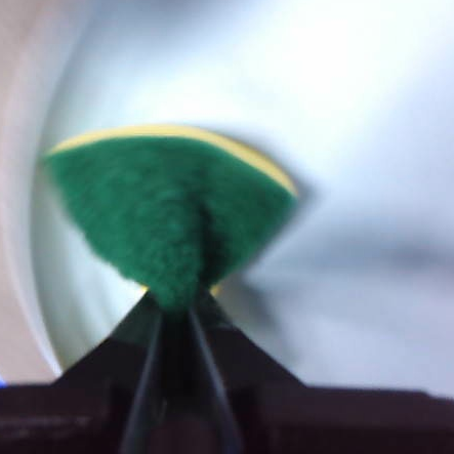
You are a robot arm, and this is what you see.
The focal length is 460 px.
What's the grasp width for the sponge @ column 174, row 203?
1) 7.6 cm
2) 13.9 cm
1
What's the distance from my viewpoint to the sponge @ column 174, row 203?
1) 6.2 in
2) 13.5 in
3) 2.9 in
1
